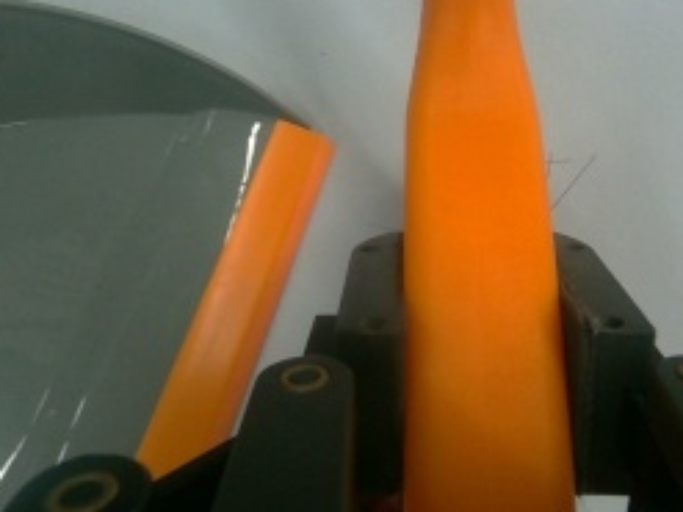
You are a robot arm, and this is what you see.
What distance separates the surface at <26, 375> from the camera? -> roughly 158 mm
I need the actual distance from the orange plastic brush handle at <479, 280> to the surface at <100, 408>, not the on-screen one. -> roughly 108 mm
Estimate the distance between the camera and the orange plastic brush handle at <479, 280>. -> roughly 85 mm
